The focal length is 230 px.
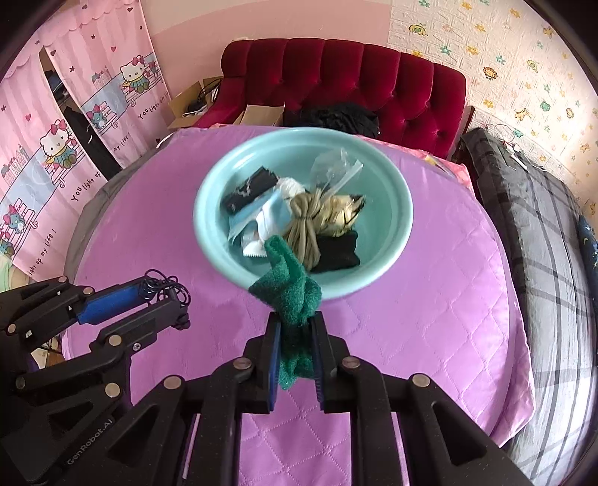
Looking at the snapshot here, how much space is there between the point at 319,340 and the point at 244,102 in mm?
1256

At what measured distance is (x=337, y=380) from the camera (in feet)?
0.243

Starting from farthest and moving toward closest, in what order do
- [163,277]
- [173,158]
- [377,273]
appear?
[173,158] > [163,277] > [377,273]

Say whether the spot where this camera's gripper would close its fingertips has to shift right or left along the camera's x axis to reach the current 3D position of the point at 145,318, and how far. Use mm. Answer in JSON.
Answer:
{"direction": "left", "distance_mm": 81}

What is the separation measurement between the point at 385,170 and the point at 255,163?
0.194 metres

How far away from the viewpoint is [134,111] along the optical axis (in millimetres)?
937

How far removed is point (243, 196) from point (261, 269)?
0.332 feet

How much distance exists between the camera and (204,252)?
0.234 meters

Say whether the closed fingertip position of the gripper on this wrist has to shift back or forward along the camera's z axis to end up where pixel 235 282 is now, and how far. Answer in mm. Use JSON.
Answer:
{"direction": "forward", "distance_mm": 88}

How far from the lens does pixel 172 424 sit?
4.7 cm

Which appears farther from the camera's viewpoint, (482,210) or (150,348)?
(482,210)

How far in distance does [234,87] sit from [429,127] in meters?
1.001

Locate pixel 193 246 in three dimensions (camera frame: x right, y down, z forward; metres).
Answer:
(-0.164, -0.020, 0.345)

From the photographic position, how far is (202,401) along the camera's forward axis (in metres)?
0.063

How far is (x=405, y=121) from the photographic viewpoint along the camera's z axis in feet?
2.851

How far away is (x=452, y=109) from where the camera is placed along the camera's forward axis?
71.9 cm

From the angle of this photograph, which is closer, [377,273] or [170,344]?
[377,273]

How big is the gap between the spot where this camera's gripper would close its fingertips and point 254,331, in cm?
17.6

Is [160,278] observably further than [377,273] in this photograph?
Yes

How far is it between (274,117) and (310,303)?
3.591ft

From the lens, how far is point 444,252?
307mm

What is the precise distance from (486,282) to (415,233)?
0.501 ft

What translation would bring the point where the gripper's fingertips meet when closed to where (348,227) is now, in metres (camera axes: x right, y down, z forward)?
(0.064, -0.075, 0.142)

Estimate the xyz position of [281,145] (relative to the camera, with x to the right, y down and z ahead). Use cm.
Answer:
(-2.1, -18.0, 33.3)

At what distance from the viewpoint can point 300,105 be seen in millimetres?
948

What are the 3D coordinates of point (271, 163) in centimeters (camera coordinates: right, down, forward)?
(-3.7, -15.3, 34.5)

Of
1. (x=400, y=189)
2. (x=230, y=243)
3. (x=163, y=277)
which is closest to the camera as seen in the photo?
(x=400, y=189)
